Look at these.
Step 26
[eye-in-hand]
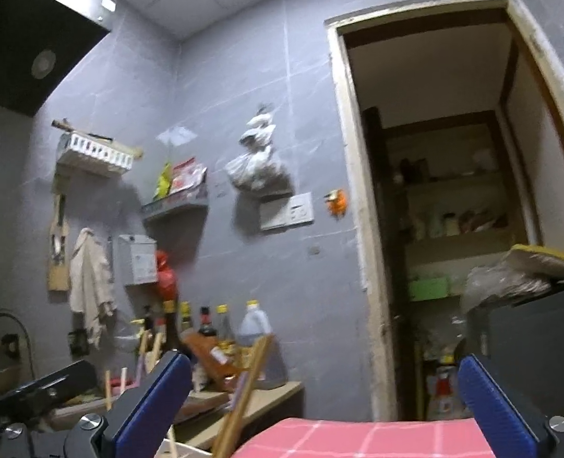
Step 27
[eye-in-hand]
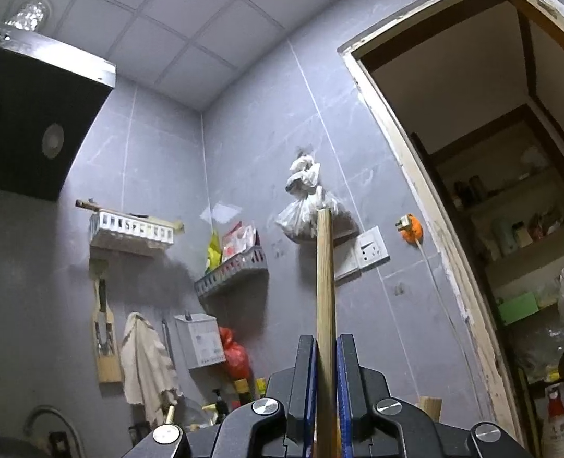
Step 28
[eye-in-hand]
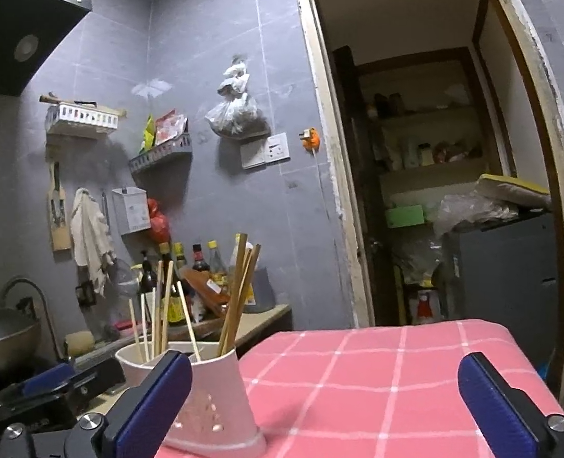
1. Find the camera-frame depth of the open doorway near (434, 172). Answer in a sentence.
The distance from the camera to the open doorway near (434, 172) comes out to 78.5 inches.
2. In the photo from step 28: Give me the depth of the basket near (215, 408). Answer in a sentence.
The basket near (215, 408) sits 11.4 inches from the camera.
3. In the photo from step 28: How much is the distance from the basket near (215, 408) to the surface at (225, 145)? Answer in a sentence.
The distance from the basket near (215, 408) to the surface at (225, 145) is 37.5 inches.
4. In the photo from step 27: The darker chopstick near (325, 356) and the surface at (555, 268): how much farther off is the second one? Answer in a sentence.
How much farther the surface at (555, 268) is than the darker chopstick near (325, 356) from the camera: 49.6 inches.
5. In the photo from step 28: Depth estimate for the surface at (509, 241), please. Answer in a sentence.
The picture puts the surface at (509, 241) at a depth of 40.8 inches.
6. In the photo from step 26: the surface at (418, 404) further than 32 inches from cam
yes
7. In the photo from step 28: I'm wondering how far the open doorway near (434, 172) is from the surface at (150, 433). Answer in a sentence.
The estimated distance from the open doorway near (434, 172) to the surface at (150, 433) is 88.4 inches.
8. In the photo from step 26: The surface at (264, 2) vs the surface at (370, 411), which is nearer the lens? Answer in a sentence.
Depth-wise, of the surface at (264, 2) and the surface at (370, 411), the nearer is the surface at (370, 411).
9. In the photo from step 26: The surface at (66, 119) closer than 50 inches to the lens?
yes
